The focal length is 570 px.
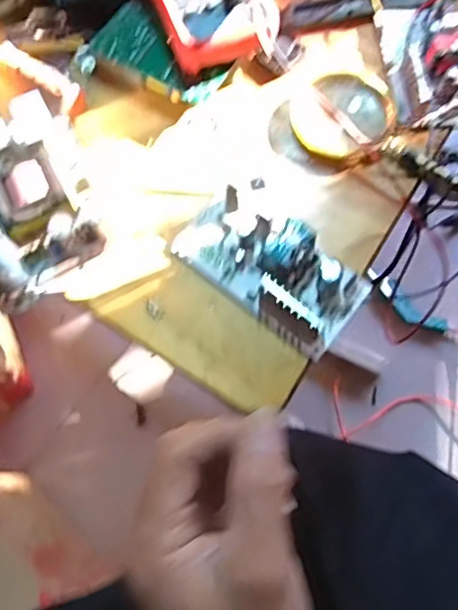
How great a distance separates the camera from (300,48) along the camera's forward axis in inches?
19.91

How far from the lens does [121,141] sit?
49.6 cm

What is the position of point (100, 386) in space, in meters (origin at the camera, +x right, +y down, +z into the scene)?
(-0.210, 0.132, 0.999)

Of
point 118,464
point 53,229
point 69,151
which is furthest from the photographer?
point 118,464

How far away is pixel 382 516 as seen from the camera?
58.6 centimetres

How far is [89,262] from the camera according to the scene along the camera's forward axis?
1.523ft

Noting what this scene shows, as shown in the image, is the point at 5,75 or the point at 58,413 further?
the point at 58,413

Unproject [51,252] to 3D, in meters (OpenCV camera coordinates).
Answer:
(-0.139, -0.043, 0.464)

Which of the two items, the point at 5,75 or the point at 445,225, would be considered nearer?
the point at 5,75

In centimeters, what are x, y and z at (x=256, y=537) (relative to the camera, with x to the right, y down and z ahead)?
(1.2, 9.5, 25.1)

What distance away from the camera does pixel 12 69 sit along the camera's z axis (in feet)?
1.661

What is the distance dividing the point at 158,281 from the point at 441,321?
0.652 metres

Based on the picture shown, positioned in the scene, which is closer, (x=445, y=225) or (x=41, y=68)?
(x=41, y=68)

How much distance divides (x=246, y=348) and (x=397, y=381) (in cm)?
58.4

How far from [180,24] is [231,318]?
0.240 m

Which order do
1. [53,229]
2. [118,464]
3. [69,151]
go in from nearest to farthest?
[53,229]
[69,151]
[118,464]

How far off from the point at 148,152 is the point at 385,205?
0.208 metres

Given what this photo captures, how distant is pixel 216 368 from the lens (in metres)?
0.440

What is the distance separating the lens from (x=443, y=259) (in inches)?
39.44

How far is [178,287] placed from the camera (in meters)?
0.457

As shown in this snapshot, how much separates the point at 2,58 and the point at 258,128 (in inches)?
9.49

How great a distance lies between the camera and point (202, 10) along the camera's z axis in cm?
45.0

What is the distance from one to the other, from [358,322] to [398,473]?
0.366 meters
